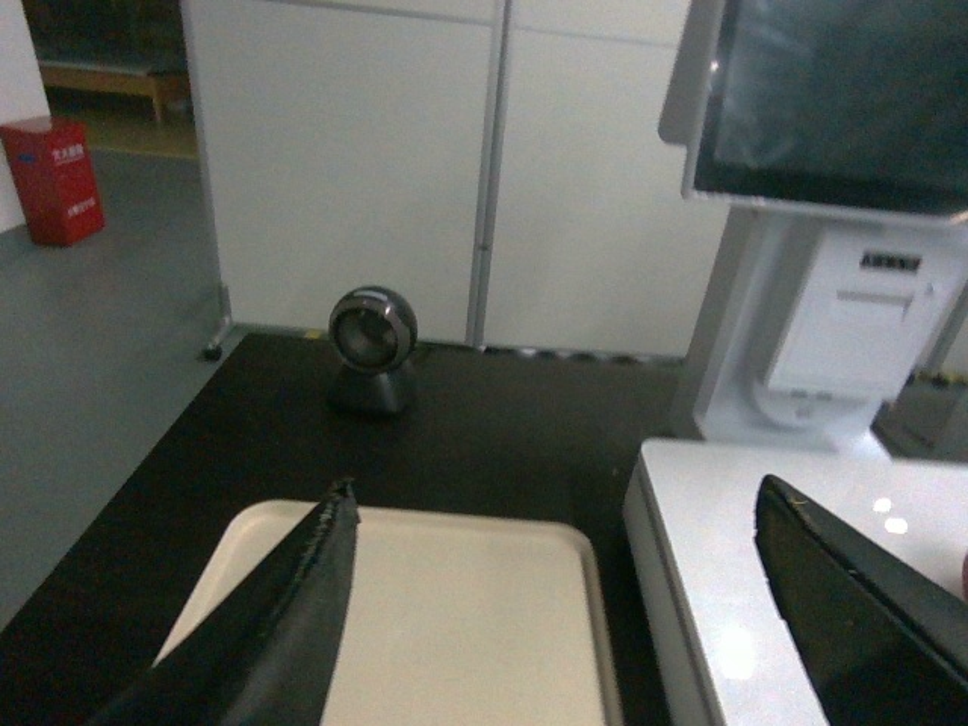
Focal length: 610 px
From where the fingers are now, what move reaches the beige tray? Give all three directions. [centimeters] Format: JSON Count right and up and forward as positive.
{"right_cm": -2, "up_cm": -31, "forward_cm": 22}
